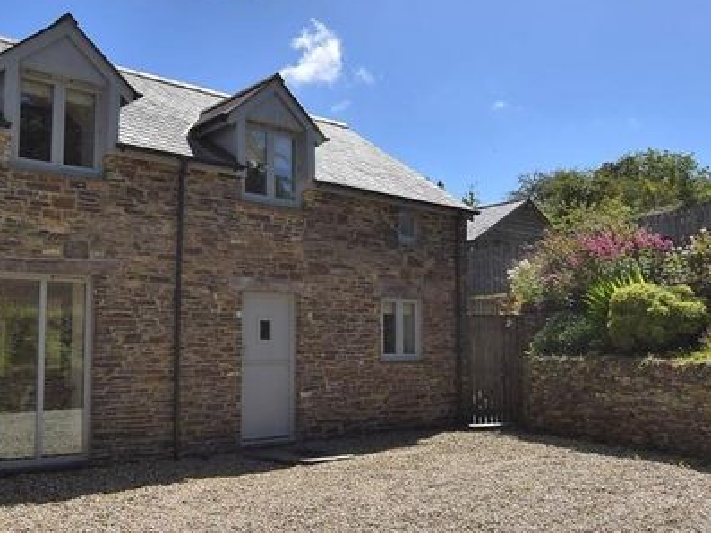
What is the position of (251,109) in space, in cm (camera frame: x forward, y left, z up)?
(1201, 166, 251)

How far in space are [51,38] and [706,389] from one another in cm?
1013

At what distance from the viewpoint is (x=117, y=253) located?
34.3ft

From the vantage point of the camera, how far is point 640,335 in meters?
12.0

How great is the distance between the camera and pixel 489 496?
324 inches

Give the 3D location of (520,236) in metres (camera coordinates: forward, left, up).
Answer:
(32.45, -7.20, 1.28)

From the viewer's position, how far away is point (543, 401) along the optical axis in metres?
13.4

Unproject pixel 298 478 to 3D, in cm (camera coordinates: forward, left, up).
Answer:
(950, 74, -273)

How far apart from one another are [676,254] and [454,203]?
4.27m

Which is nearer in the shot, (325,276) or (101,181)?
(101,181)

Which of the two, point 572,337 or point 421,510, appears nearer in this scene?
point 421,510

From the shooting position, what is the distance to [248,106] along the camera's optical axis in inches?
469

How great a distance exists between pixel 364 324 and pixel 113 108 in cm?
564

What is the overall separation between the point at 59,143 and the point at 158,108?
8.97 feet

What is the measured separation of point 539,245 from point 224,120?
739 cm

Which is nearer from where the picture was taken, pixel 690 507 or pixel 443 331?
pixel 690 507

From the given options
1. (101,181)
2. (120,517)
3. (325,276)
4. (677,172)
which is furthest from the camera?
(677,172)

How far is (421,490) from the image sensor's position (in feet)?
28.2

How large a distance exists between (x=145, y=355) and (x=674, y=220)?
11.7 m

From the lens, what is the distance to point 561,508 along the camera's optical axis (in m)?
7.59

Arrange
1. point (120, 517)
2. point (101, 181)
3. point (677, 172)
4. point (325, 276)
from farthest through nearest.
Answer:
1. point (677, 172)
2. point (325, 276)
3. point (101, 181)
4. point (120, 517)

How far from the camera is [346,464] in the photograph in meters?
10.5

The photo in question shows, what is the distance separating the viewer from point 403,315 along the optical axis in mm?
14363
